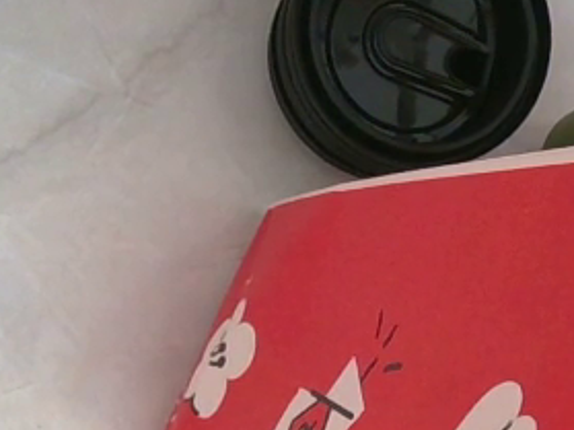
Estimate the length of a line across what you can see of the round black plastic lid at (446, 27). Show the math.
Physical size: about 9.8 cm
Opposite edges: (268, 55), (547, 12)
Size in pixels = sqrt((547 - 268)^2 + (55 - 12)^2) = 282 px
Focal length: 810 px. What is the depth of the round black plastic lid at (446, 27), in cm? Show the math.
Depth = focal length * physical size / size in pixels = 810 * 9.8 / 282 = 28.1 cm
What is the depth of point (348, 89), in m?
0.279
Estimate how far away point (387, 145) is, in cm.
28.0
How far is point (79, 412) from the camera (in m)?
0.273
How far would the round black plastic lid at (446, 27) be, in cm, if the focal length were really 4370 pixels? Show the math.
Depth = focal length * physical size / size in pixels = 4370 * 9.8 / 282 = 151.9 cm
